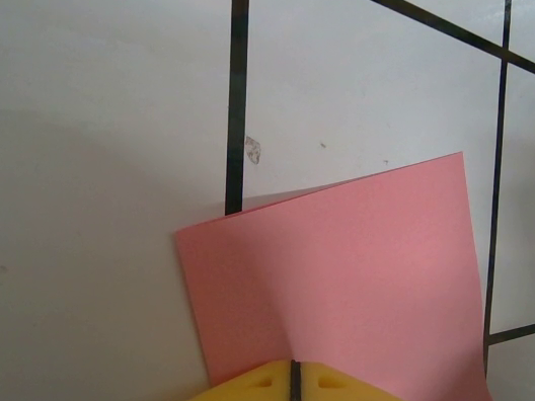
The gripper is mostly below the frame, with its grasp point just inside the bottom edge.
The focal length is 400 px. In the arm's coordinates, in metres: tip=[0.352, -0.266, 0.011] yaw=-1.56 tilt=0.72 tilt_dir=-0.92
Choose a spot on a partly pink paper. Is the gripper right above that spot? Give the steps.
Partly pink paper: pixel (351, 276)
Going straight down, the gripper lands at: (289, 378)
Offset right in the image ≈ 0.018 m
Offset up in the image ≈ 0.023 m
Image right, in the arm's axes = (cos(yaw), sin(yaw)) = (cos(-1.56), sin(-1.56)) = (0.011, -1.000)
Image up, in the arm's axes = (-sin(yaw), cos(yaw)) = (1.000, 0.011)
Move = offset right × image right + offset up × image up = 0.018 × (0.011, -1.000) + 0.023 × (1.000, 0.011) = (0.023, -0.018) m
Target = tip + move = (0.352, -0.266) + (0.023, -0.018) = (0.375, -0.284) m
Length of the move = √(0.023² + (-0.018)²) = 0.029 m
Lined up (within 0.02 m)? 0.029 ≥ 0.02, so no
